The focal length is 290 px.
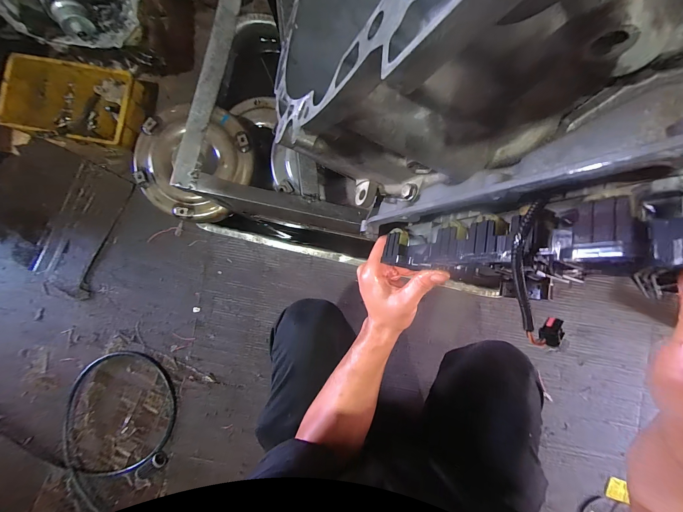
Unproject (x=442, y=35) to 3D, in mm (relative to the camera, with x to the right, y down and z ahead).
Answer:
(30, -66, 85)

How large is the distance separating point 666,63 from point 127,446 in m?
1.33

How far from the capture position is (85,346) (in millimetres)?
986

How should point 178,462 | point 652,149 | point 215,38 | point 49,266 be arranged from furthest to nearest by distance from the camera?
point 49,266 → point 178,462 → point 215,38 → point 652,149

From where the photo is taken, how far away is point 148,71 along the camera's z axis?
83.4 centimetres

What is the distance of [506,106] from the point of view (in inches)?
7.09

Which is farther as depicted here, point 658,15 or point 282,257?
point 282,257

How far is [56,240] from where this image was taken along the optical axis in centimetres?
96.6

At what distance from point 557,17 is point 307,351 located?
453 millimetres

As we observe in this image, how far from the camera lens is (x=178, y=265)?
85.7 cm

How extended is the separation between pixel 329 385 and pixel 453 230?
28.8 centimetres

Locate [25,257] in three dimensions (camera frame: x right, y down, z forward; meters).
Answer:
(-1.146, 0.005, 1.043)

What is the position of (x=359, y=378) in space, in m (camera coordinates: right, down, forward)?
(0.024, 0.160, 0.377)

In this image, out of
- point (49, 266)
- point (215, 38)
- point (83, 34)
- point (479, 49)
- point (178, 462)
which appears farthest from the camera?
point (49, 266)

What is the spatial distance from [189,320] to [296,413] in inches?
21.38

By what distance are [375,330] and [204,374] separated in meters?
0.71

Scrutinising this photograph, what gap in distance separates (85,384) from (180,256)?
1.863 feet

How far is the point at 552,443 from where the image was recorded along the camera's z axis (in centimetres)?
71.6

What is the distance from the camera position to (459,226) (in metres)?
0.24

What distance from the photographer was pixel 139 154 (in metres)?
0.61

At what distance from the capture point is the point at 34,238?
0.96m

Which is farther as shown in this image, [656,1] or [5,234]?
[5,234]

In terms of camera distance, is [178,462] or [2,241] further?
[2,241]
